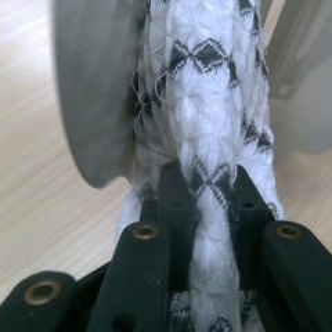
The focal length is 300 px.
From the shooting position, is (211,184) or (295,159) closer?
(211,184)

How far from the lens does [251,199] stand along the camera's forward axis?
80 mm

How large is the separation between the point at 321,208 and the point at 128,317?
19.6 centimetres

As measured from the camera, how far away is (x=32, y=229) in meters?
0.198

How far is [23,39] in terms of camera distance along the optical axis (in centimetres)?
28.6

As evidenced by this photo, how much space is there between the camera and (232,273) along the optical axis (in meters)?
0.077

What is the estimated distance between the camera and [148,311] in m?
0.051

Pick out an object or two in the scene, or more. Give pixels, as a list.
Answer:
- curved grey panel (91, 89)

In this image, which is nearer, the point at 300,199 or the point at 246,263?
the point at 246,263

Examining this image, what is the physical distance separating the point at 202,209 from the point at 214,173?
0.010m

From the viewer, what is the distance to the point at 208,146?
3.27 inches

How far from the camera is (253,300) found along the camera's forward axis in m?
0.081

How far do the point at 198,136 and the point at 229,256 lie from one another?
3.3 cm

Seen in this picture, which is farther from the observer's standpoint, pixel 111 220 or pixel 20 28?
pixel 20 28

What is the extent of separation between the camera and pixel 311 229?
0.200 m

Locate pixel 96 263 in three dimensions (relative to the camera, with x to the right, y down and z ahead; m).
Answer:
(-0.043, 0.061, 0.188)

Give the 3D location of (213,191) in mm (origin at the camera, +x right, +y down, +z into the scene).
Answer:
(13, 7, 81)

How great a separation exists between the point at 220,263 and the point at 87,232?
0.139m
